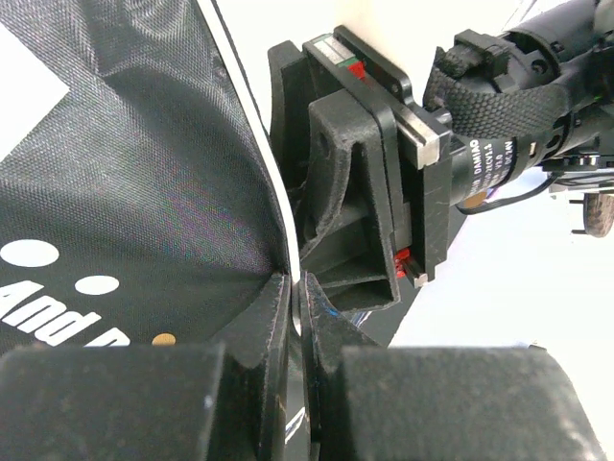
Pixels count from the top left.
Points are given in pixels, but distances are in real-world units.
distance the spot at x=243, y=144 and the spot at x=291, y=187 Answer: 47 millimeters.
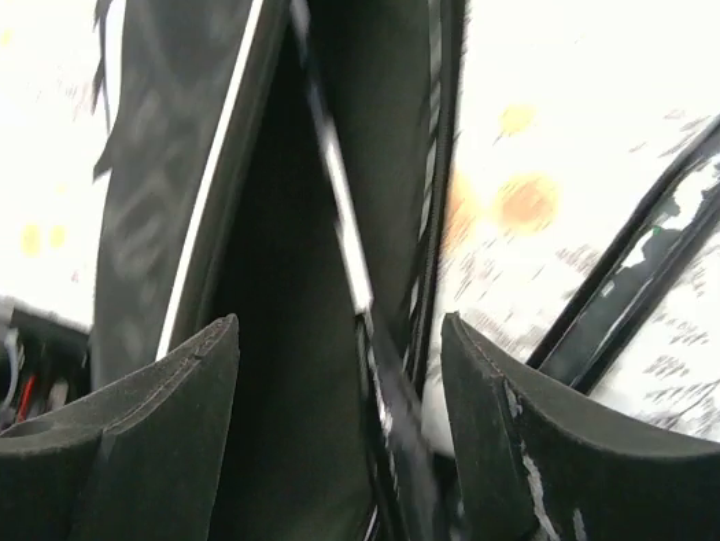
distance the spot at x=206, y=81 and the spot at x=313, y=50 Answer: 114 millimeters.
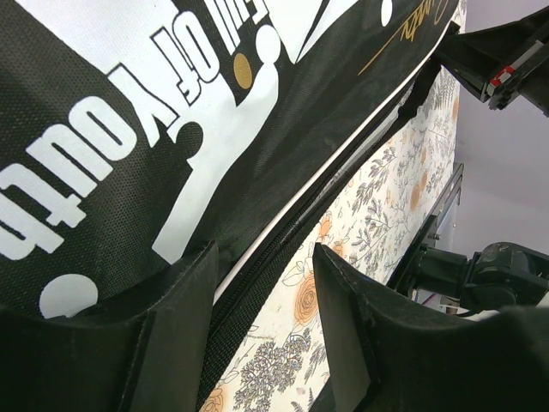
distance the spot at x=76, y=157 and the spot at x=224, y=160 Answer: 59 millimeters.
